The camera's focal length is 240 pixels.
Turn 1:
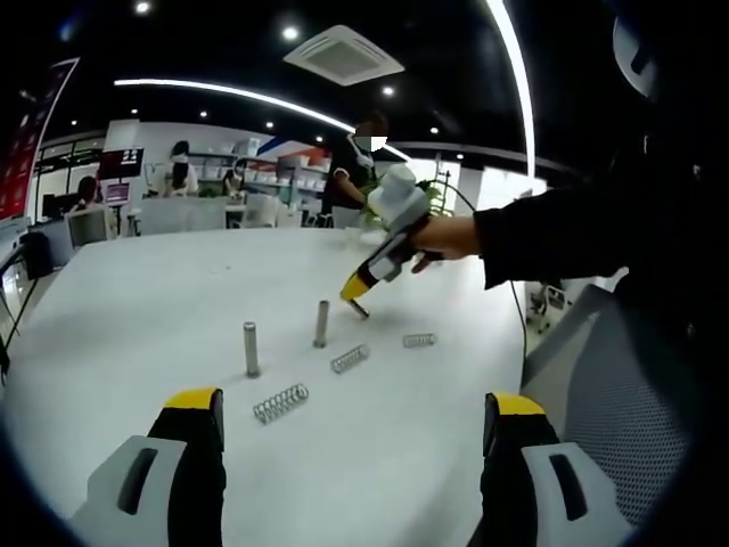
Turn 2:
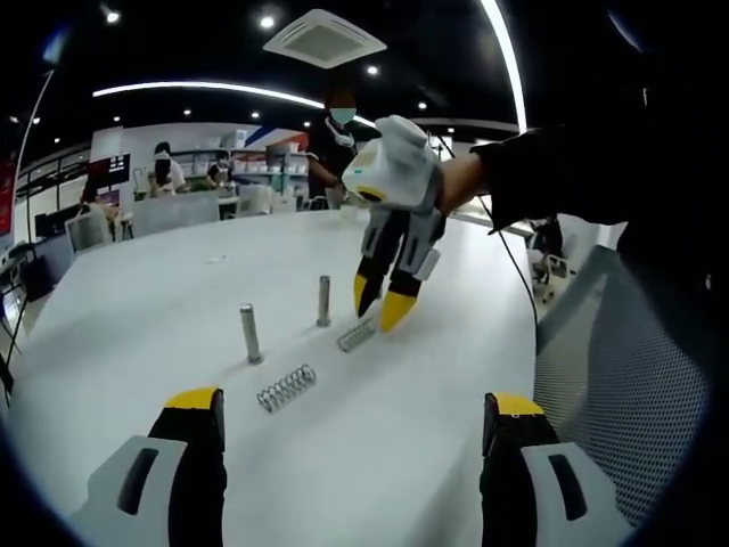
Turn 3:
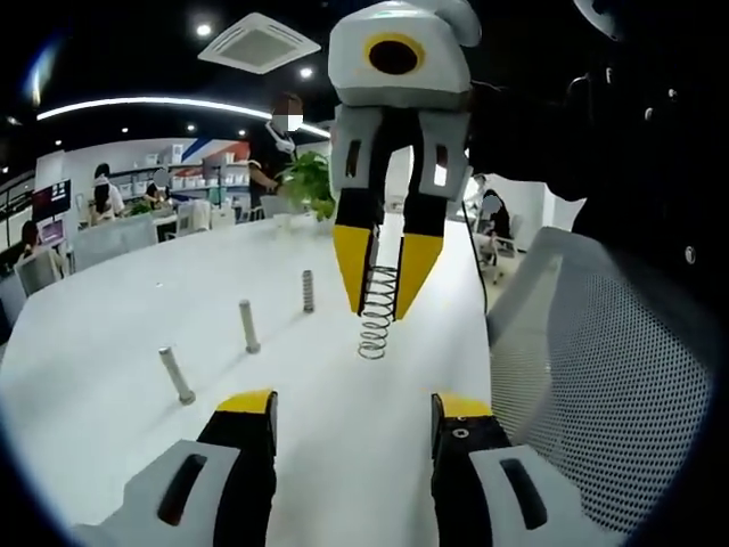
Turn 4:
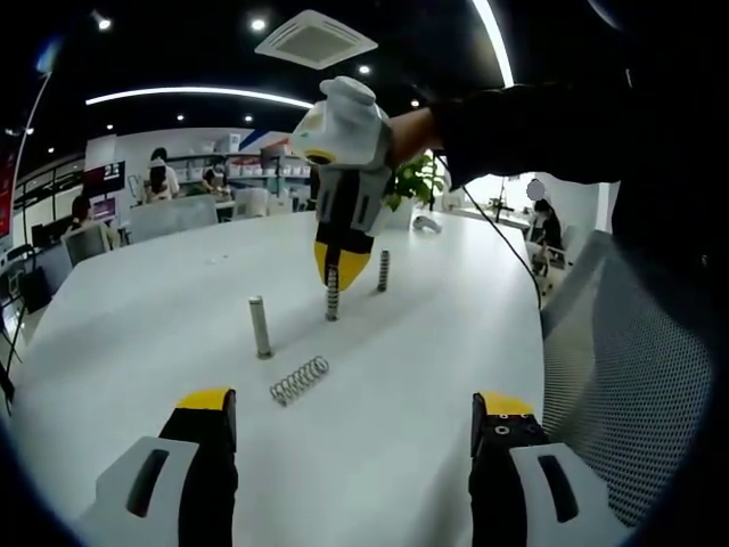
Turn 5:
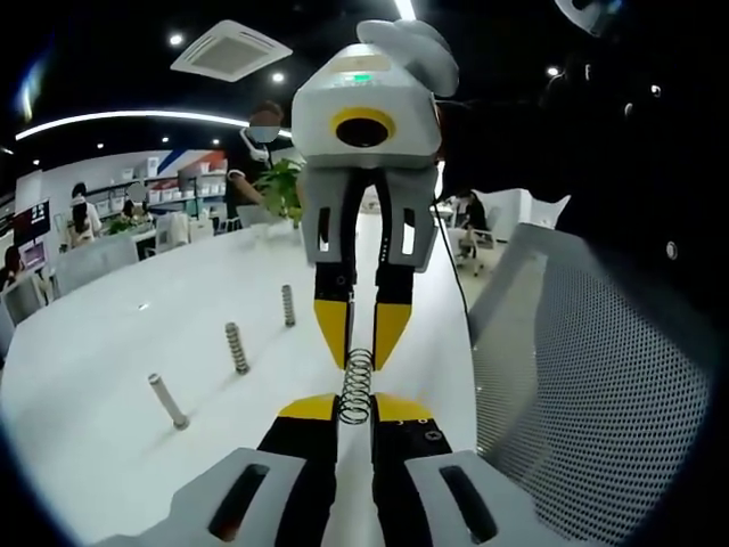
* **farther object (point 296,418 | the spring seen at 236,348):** the spring seen at 236,348
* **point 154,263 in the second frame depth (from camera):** 41.3 cm
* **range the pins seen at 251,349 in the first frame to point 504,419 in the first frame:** 20.4 cm
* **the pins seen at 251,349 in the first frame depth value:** 20.1 cm
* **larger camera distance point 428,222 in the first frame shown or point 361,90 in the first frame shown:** point 361,90 in the first frame shown
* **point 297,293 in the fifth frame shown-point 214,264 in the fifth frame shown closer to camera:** point 297,293 in the fifth frame shown
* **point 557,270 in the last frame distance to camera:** 20.2 cm
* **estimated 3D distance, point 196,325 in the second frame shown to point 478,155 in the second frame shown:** 37.8 cm
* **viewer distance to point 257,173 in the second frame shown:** 387.1 cm
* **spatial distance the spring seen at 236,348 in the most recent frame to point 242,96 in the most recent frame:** 427.4 cm
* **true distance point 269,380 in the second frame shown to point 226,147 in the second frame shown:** 501.9 cm
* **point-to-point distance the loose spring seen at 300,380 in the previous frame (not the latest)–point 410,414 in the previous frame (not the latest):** 8.8 cm
